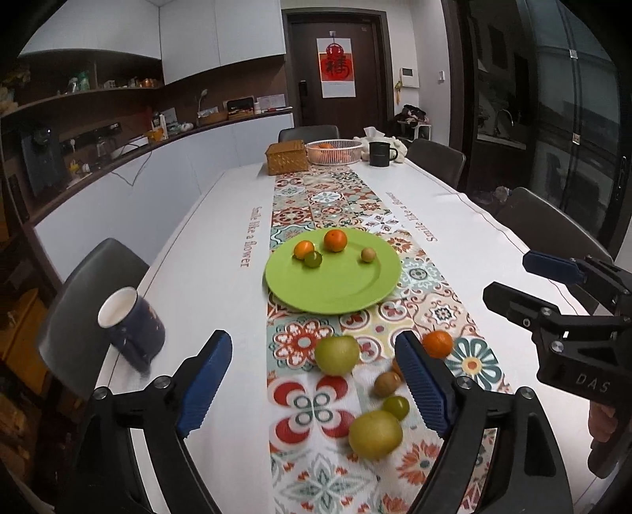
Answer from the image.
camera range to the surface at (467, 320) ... 292 mm
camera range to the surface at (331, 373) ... 239 mm
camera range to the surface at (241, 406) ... 233 mm
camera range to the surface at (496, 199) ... 1740 mm
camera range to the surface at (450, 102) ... 1354 mm
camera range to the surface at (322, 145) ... 1020 mm
